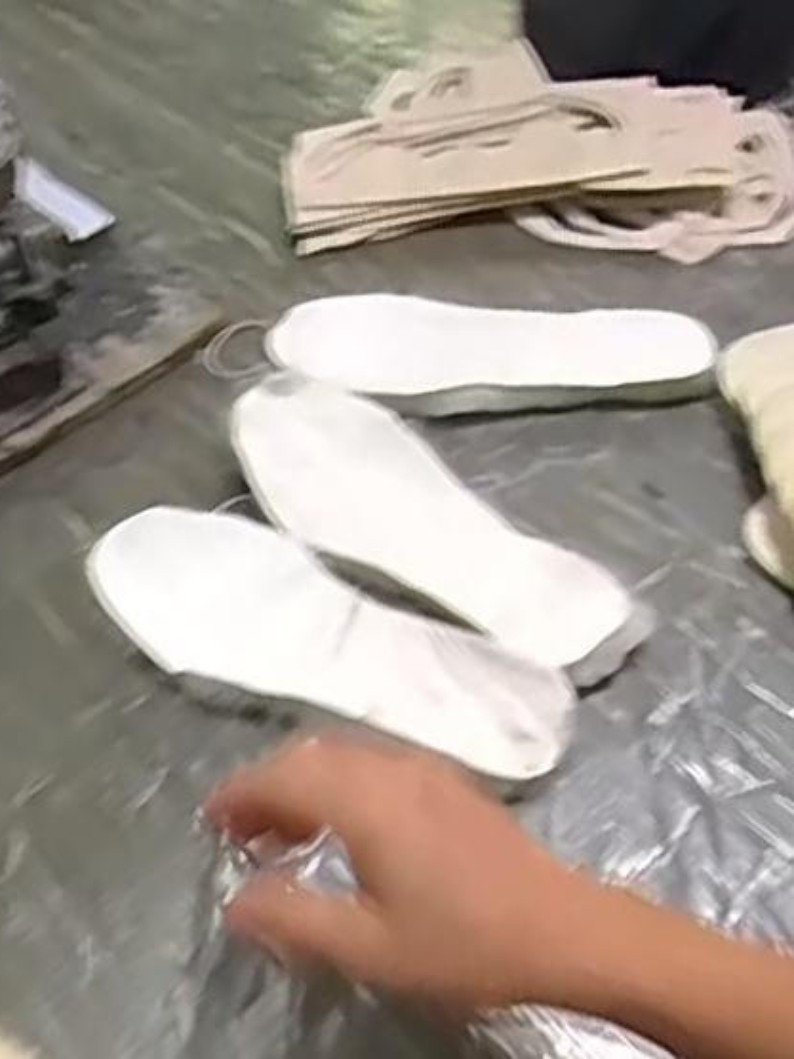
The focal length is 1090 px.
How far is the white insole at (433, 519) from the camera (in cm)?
56.4
